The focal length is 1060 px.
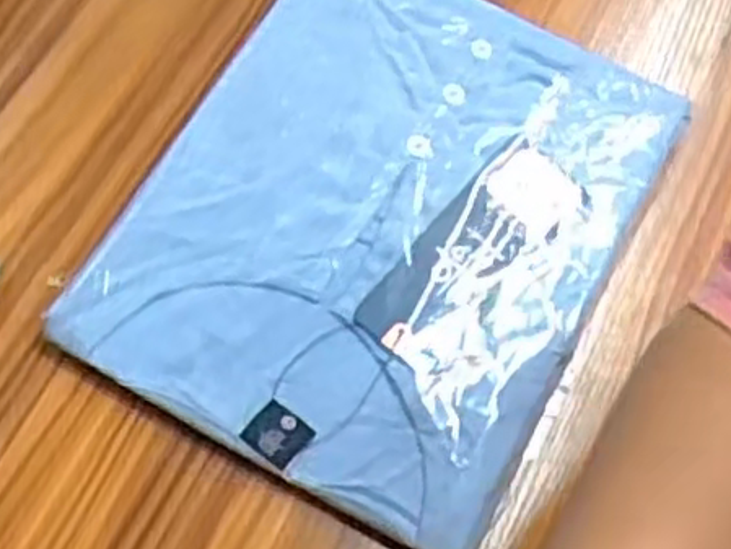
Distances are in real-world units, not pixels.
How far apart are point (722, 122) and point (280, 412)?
0.271 metres

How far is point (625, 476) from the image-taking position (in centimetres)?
28.4

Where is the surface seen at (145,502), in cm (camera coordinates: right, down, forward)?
(-9.7, 10.1, 47.6)

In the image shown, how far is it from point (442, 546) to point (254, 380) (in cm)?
10.8

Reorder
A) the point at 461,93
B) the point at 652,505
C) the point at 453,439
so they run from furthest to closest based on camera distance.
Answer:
the point at 461,93, the point at 453,439, the point at 652,505

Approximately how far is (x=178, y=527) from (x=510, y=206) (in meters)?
0.207

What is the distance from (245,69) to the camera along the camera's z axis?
0.518m

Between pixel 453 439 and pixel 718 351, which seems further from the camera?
pixel 453 439

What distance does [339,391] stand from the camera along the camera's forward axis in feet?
1.533

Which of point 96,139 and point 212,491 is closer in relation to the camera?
point 212,491

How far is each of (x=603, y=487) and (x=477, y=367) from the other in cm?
17.8

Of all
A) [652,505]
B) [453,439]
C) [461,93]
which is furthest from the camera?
[461,93]

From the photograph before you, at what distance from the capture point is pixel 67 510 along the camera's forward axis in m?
0.477

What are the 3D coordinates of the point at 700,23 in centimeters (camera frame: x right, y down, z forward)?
(18.3, -13.7, 57.0)

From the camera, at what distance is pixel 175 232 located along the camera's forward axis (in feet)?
1.605

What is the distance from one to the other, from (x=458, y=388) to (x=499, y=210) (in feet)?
0.279

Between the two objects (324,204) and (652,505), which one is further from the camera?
(324,204)

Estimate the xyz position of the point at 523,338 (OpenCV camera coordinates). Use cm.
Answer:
(7.0, 2.8, 47.0)

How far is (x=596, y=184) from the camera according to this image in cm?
49.7

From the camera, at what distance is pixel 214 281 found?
48.3 centimetres

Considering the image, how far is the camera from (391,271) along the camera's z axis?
1.575 feet

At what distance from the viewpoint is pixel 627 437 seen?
0.297m

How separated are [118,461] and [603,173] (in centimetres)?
26.0
